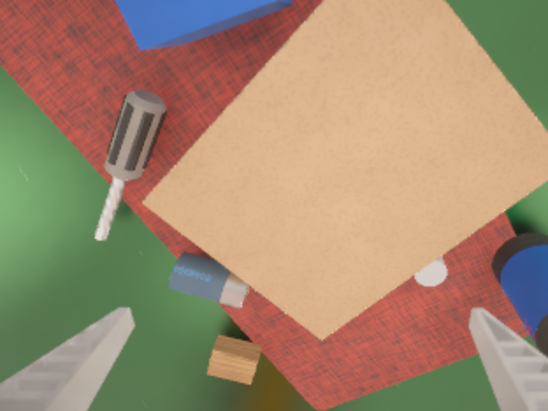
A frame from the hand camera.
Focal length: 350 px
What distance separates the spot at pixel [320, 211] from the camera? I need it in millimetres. approximately 191 millimetres
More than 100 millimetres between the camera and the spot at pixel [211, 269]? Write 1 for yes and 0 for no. 1
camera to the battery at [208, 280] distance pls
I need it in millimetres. approximately 252 millimetres
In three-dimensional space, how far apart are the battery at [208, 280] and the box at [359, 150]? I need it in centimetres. approximately 13.9 centimetres
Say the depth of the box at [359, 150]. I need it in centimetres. approximately 17.0 centimetres
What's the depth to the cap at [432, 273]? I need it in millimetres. approximately 220 millimetres
